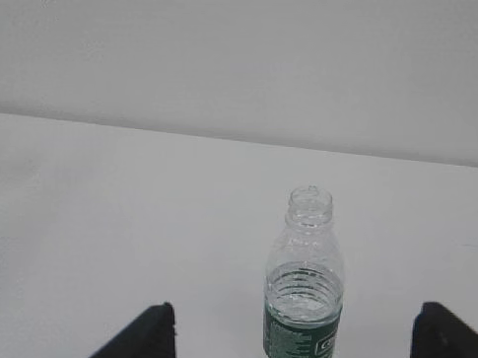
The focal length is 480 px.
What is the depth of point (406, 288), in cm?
51.3
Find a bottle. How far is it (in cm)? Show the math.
Location: (305, 302)
Opposite edges: (266, 279), (343, 281)
Apparent span = √((343 − 266)² + (281 − 279)²) = 77 px
Real span ≈ 5.8 cm
Depth = focal length × real span ÷ apparent span = 480 × 5.8 ÷ 77 = 36.2 cm
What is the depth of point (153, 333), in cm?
10.0
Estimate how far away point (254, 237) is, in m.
0.559
